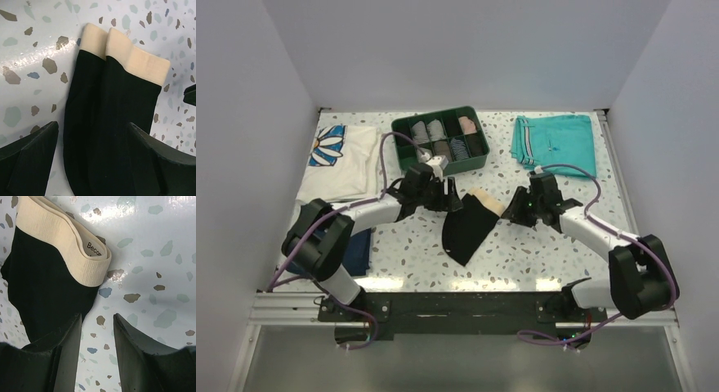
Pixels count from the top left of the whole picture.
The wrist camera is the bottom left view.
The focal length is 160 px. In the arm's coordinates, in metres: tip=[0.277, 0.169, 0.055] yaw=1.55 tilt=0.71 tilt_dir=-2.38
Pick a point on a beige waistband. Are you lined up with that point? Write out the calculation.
Beige waistband: pixel (62, 246)
Going straight down, the gripper lands at: (117, 299)
Gap right in the picture ~ -0.059 m
Gap up in the picture ~ 0.058 m
Picture right, in the arm's axes = (cos(yaw), sin(yaw)) = (cos(1.55), sin(1.55)) = (0.021, 1.000)
Picture up, in the arm's axes = (-sin(yaw), cos(yaw)) = (-1.000, 0.021)
Move = gap right * picture right + gap up * picture up = -0.059 * (0.021, 1.000) + 0.058 * (-1.000, 0.021) = (-0.059, -0.058) m
New position = tip + move = (0.277, 0.169) + (-0.059, -0.058) = (0.218, 0.111) m
Distance to move = sqrt((-0.059)**2 + (-0.058)**2) = 0.083 m
Lined up (within 0.02 m)? 0.083 >= 0.02, so no
